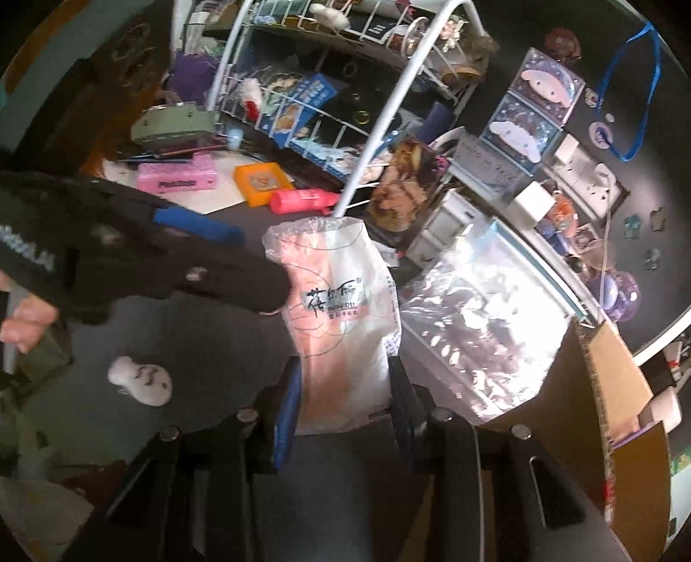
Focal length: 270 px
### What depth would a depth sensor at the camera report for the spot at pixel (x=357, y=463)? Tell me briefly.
Roughly 173 mm from the viewpoint.

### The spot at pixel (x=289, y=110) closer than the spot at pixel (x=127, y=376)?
no

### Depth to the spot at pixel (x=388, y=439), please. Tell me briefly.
Approximately 196 mm.

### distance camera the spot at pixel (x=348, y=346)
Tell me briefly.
Approximately 129 mm.

